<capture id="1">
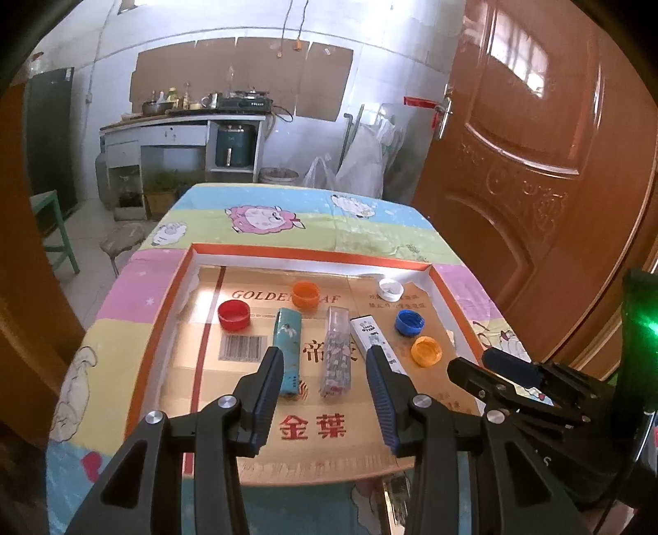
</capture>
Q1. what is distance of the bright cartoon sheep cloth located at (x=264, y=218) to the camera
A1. Depth: 39.1 cm.

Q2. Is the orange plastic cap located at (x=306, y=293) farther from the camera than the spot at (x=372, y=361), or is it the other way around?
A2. Looks like the orange plastic cap located at (x=306, y=293).

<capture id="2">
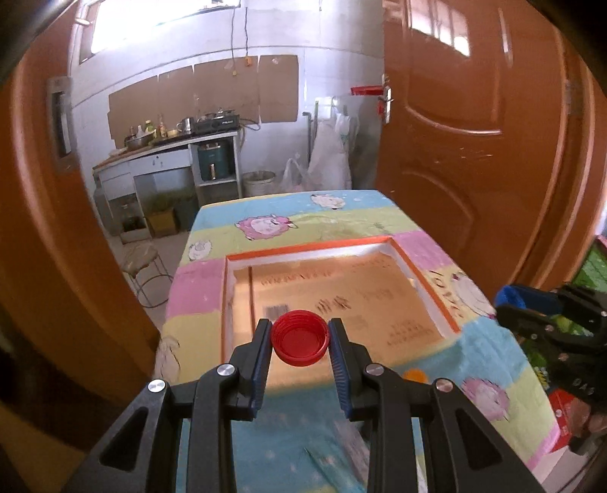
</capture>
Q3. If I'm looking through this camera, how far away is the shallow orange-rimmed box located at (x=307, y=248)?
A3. That's 39.1 cm.

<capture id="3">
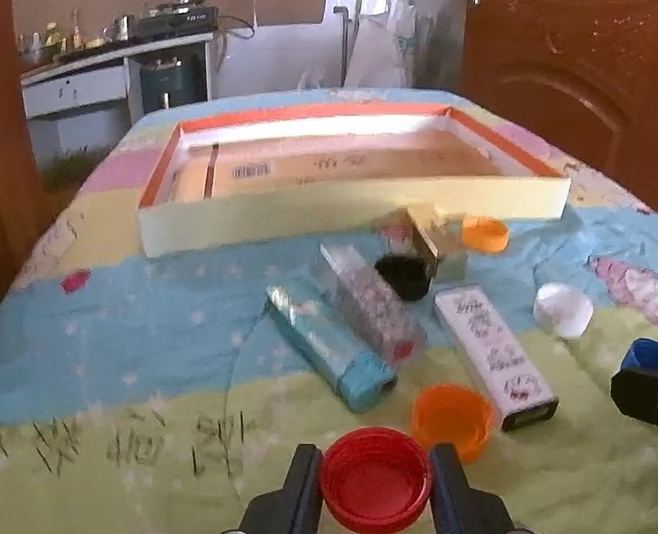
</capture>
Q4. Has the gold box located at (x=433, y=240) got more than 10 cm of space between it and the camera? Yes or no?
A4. yes

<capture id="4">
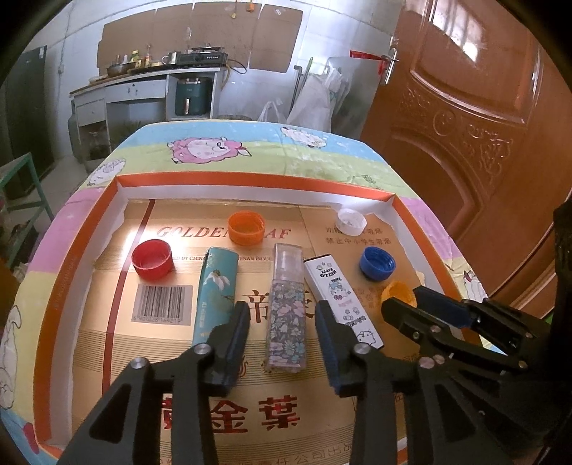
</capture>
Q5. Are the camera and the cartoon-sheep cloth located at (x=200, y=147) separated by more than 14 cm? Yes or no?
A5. yes

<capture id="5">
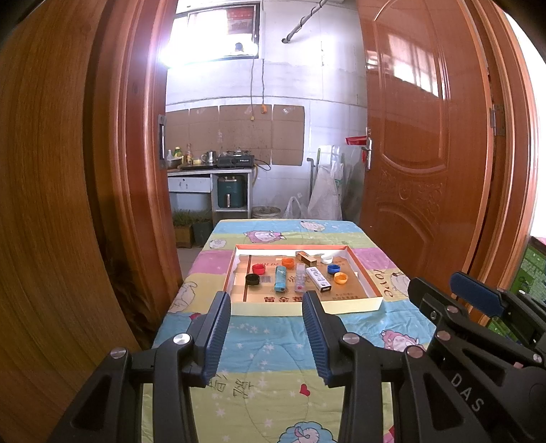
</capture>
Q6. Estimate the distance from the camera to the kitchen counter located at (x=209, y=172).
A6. It's 176.0 cm away.

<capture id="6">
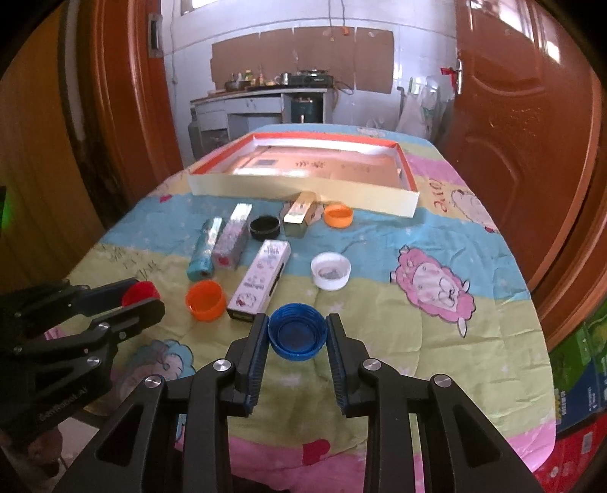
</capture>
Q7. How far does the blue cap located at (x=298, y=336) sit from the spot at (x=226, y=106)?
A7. Close to 205.1 cm.

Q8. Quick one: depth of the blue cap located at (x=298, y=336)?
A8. I'd estimate 11.4 cm.

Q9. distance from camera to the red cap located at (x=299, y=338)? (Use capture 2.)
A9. I'd say 11.8 cm.

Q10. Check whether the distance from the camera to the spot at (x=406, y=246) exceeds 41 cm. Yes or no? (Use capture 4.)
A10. no

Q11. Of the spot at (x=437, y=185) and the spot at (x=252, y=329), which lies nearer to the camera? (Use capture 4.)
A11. The nearer one is the spot at (x=252, y=329).

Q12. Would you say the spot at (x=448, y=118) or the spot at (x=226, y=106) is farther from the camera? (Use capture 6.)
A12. The spot at (x=226, y=106) is further.

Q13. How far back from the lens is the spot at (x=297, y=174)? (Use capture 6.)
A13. 32.4 cm.

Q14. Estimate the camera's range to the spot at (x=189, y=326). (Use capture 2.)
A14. That's 29.1 cm.

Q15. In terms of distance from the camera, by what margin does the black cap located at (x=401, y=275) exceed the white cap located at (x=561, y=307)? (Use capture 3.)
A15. Around 3.2 cm, I think.

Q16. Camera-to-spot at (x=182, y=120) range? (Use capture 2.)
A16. About 153.0 cm.

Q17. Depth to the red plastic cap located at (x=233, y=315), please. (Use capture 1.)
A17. Roughly 22.0 cm.

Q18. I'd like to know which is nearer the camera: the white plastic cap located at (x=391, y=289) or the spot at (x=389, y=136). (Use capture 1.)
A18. The white plastic cap located at (x=391, y=289) is closer to the camera.

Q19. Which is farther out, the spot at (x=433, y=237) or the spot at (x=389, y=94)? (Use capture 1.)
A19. It's the spot at (x=389, y=94).

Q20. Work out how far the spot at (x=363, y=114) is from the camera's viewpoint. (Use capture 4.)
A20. About 117.3 cm from the camera.

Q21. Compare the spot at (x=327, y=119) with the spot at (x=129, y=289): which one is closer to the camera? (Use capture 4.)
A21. That would be the spot at (x=129, y=289).

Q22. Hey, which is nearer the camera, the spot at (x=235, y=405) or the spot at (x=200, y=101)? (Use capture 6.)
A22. Should be the spot at (x=235, y=405).

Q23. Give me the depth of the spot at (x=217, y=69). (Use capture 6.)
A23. Looks like 173.0 cm.

